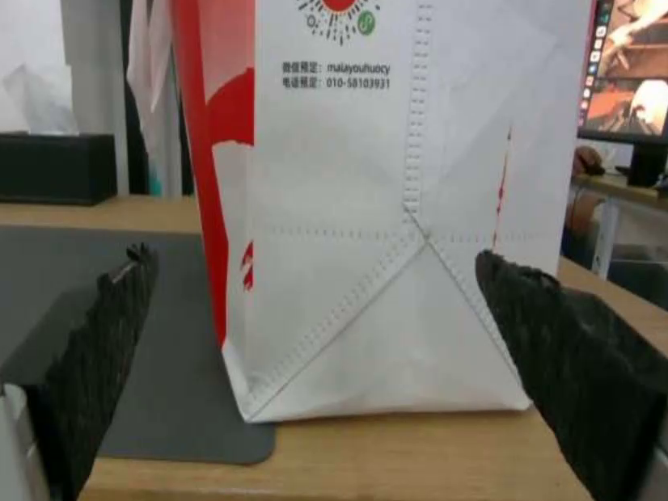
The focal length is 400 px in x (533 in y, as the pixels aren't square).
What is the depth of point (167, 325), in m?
0.353
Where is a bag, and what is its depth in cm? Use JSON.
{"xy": [381, 117], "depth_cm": 21.3}
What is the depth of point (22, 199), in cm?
72.9
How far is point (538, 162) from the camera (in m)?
0.222
